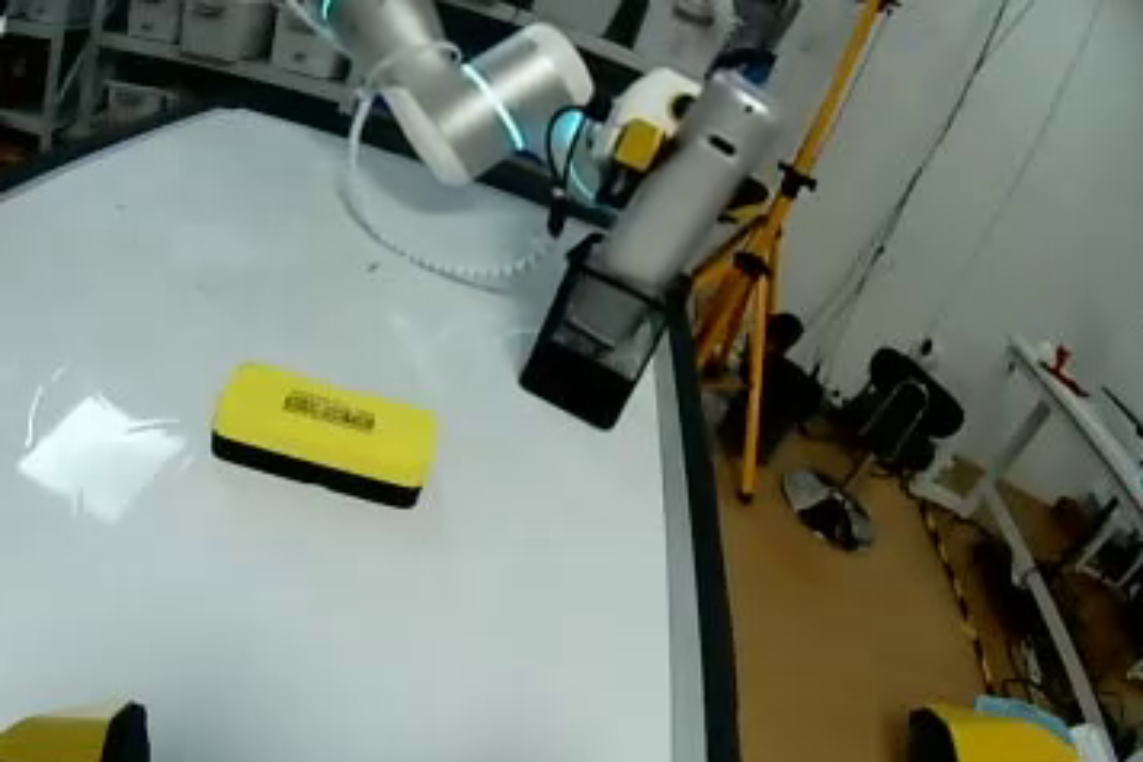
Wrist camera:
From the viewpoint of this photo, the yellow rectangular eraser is 313 millimetres away.
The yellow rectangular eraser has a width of 48 millimetres.
